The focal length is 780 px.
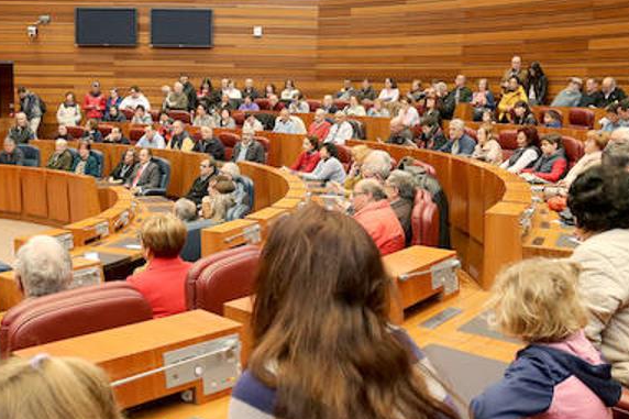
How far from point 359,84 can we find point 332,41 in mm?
1153

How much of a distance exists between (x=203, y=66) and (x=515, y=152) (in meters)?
8.68

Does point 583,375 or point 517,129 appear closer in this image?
point 583,375

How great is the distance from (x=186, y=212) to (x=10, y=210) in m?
5.51

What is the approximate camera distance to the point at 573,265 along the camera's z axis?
229 cm

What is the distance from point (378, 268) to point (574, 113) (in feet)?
30.7

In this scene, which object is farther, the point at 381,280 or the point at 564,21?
the point at 564,21

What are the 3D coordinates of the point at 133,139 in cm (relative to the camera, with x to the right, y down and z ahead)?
(-304, -117, 1287)

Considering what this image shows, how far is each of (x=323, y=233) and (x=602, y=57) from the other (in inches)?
455

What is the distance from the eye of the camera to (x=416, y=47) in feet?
47.6

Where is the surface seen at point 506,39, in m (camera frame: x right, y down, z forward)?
(3.09, -2.77, 13.31)

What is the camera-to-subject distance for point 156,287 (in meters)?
3.00

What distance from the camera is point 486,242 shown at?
438 centimetres

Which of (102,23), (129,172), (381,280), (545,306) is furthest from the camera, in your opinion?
(102,23)

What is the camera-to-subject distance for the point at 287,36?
52.7 ft

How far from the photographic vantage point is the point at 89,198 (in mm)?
9637

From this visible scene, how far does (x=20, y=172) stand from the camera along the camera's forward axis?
10800 millimetres

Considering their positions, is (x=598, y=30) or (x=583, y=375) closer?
(x=583, y=375)

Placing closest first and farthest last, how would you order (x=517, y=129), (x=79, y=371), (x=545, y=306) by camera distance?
(x=79, y=371)
(x=545, y=306)
(x=517, y=129)

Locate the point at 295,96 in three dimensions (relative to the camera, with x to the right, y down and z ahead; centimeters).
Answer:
(-38, -202, 1416)

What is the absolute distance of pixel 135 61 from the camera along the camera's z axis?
15.9 metres

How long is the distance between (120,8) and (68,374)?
51.7ft

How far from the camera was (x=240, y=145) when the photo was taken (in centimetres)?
1071
